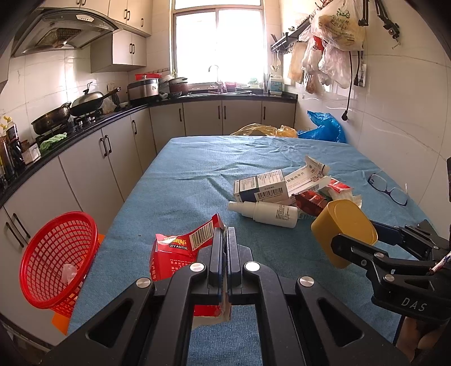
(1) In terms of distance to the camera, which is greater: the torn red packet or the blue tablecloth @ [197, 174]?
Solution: blue tablecloth
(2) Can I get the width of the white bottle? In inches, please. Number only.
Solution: 1.1
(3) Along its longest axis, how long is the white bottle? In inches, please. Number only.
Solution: 4.0
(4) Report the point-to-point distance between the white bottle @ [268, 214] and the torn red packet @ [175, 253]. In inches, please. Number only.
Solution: 5.7
